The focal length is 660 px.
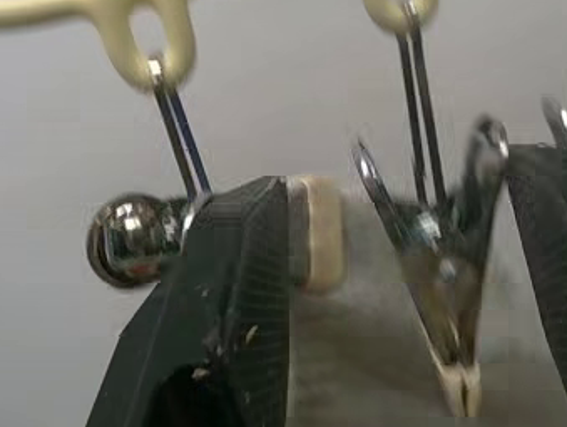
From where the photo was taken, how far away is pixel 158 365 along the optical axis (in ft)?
0.227

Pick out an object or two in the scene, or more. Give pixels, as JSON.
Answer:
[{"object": "clip", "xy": [447, 252]}]

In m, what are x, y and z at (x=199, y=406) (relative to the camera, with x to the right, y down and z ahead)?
(-0.008, 0.019, 0.070)

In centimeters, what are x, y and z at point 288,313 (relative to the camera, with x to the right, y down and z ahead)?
(0.1, 1.3, 9.0)

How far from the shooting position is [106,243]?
115 mm

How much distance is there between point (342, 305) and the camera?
13.0 cm

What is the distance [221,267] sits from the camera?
0.079m

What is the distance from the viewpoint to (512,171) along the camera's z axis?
10.0 centimetres

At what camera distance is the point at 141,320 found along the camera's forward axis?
0.246ft

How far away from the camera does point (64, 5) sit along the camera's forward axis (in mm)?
108

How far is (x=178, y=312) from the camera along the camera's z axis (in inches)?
2.91
